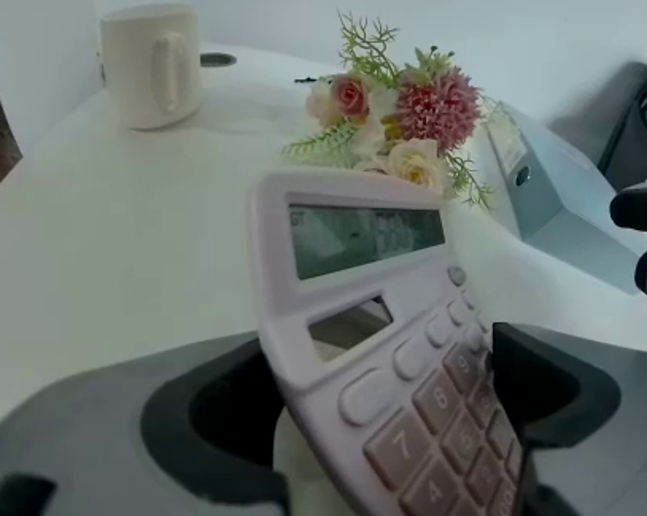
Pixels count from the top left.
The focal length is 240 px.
Depth-wise, of the surface at [210, 348] and the surface at [526, 189], the nearer is the surface at [210, 348].
Comparing how far the surface at [251, 50] and the surface at [588, 243] are from the camera, the farther is the surface at [251, 50].
The surface at [595, 259] sits 153 mm from the camera.
When the surface at [452, 145] and the surface at [488, 237] are compared by distance to the camera, the closer is the surface at [452, 145].
